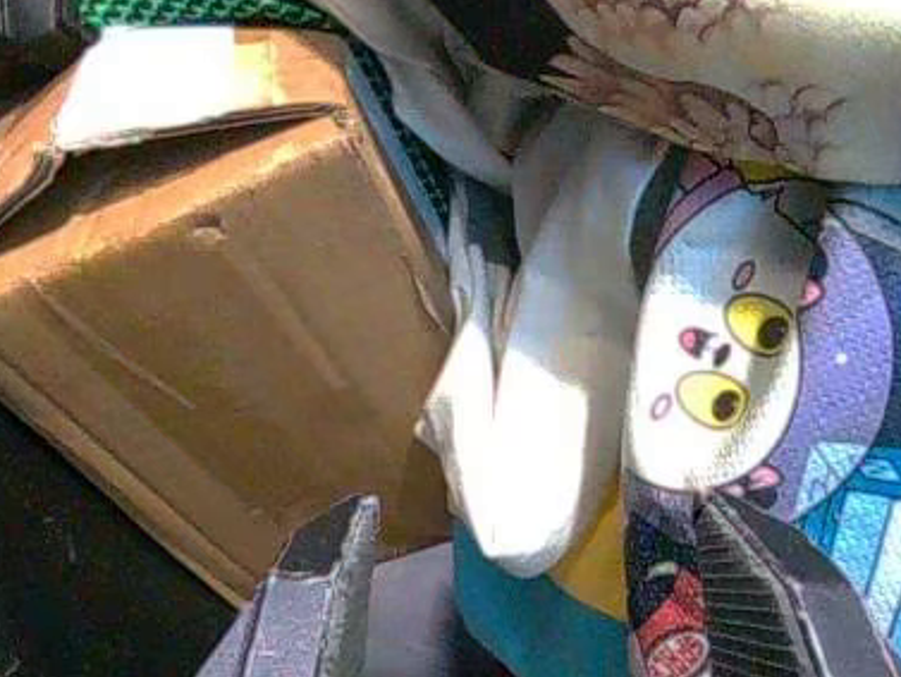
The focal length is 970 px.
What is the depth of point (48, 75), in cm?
22.1
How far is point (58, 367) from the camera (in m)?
0.217
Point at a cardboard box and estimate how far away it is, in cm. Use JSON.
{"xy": [175, 254], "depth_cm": 19.9}
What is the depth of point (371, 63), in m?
0.217
